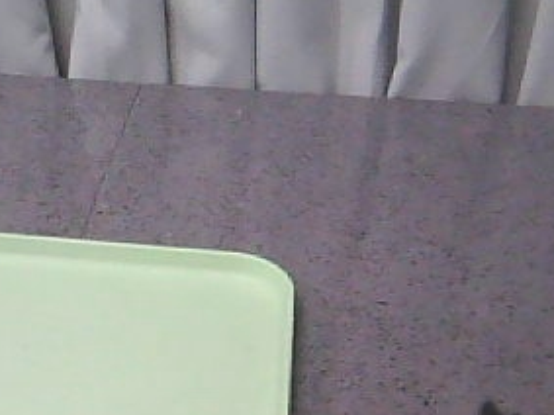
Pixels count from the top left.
From the camera, how far is the point at (414, 202)?
1) 1287 millimetres
2) 610 millimetres
3) 2716 millimetres
2) 610 millimetres

Please give distance of the point at (414, 202) from the point at (486, 276).
1) 86 millimetres
2) 339 millimetres
3) 673 millimetres
4) 171 millimetres
1) 86 millimetres

Relative to the point at (231, 259), how far back does the point at (267, 77) sit?
1) 433 millimetres
2) 228 millimetres
2) 228 millimetres

